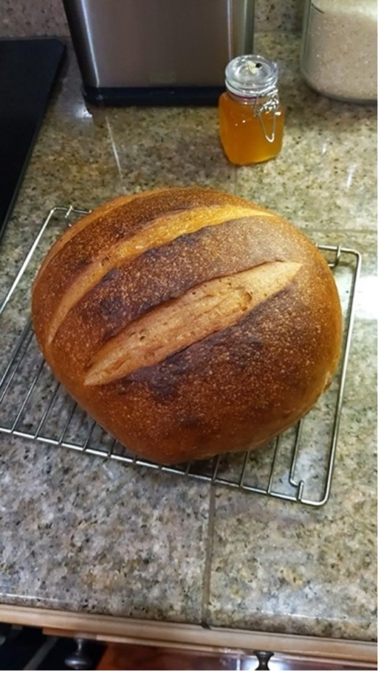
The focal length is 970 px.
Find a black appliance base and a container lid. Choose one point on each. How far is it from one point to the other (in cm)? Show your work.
Black appliance base: pixel (153, 95), depth ≈ 100.3 cm
Container lid: pixel (251, 76), depth ≈ 87.7 cm
Difference across the image ≈ 9.4 cm
Depth difference = 100.3 - 87.7 = 12.6 cm
Total distance = √(difference across the image² + depth difference²) = √(9.4² + 12.6²) = 15.7 cm
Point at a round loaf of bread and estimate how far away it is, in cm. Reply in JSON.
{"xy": [189, 322], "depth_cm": 69.6}
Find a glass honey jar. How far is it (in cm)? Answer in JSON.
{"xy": [251, 110], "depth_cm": 89.3}
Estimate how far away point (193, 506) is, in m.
0.746
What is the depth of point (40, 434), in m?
0.782
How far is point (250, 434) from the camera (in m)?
0.704
